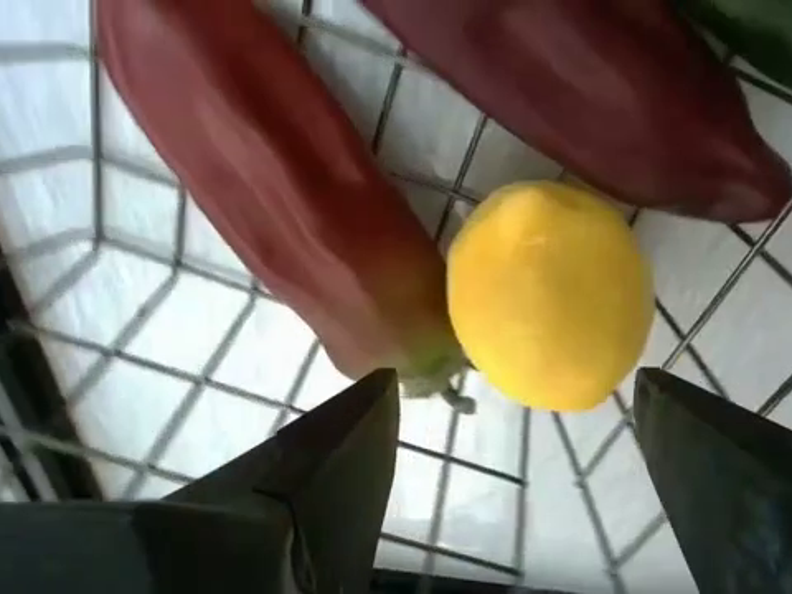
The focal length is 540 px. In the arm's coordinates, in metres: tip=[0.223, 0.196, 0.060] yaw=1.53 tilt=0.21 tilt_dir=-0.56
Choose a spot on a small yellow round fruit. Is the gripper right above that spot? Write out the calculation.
Small yellow round fruit: at (548, 269)
Going straight down, the gripper lands at: (519, 340)
Gap right in the picture ≈ 0.006 m
Gap up in the picture ≈ 0.015 m
Picture right, in the arm's axes = (cos(yaw), sin(yaw)) = (cos(1.53), sin(1.53)) = (0.041, 0.999)
Picture up, in the arm's axes = (-sin(yaw), cos(yaw)) = (-0.999, 0.041)
Move = gap right × picture right + gap up × picture up = 0.006 × (0.041, 0.999) + 0.015 × (-0.999, 0.041) = (-0.015, 0.007) m
Target = tip + move = (0.223, 0.196) + (-0.015, 0.007) = (0.208, 0.203) m
Length of the move = √((-0.015)² + 0.007²) = 0.017 m
Lined up (within 0.02 m)? 0.017 < 0.02, so yes
